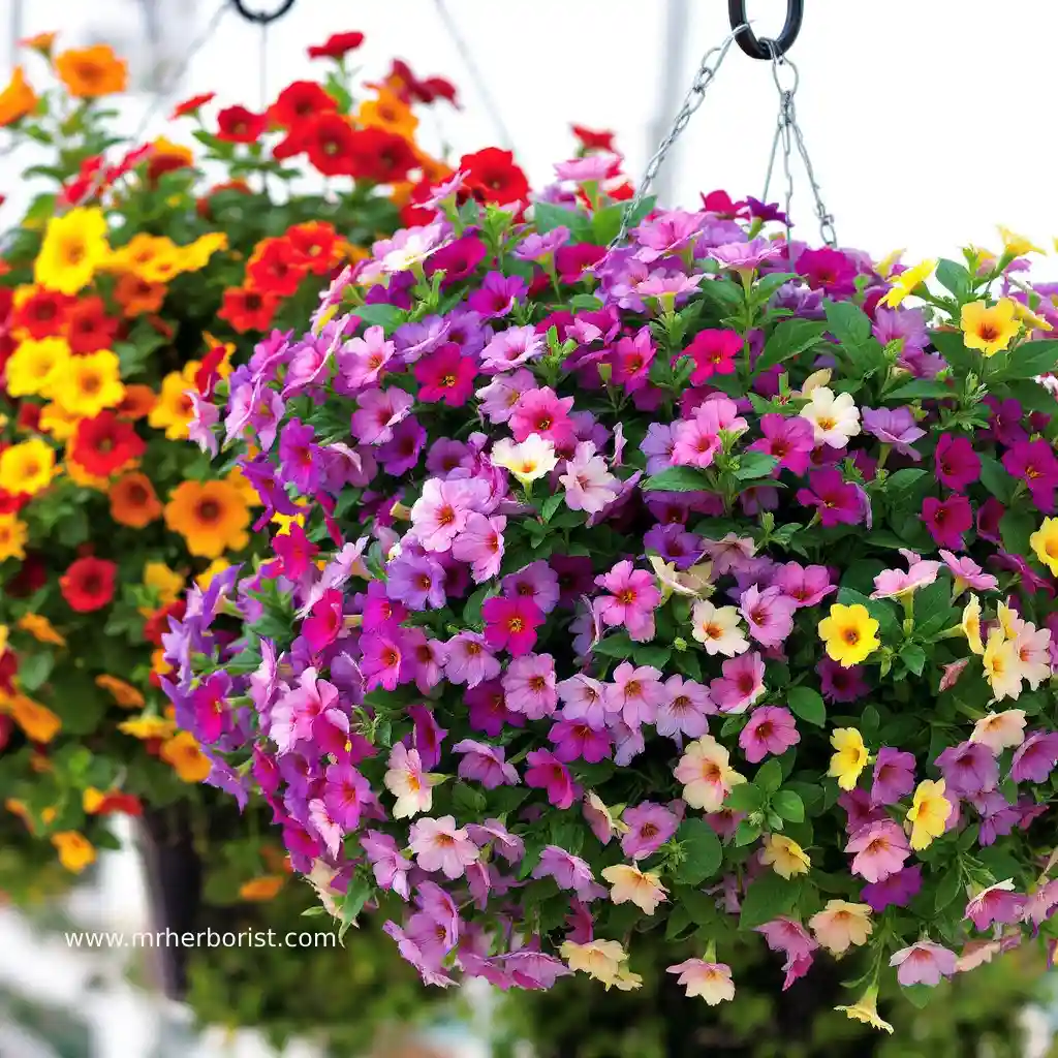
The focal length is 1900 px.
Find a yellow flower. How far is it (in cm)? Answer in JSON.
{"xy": [72, 250], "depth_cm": 99.3}
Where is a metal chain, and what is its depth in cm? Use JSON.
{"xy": [678, 126], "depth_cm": 78.2}
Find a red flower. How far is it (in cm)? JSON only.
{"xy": [104, 444], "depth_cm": 96.2}
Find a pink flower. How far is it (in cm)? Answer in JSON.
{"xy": [628, 600], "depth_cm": 69.8}
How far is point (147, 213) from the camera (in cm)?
102.4
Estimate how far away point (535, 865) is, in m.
0.719
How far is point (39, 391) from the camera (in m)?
0.970
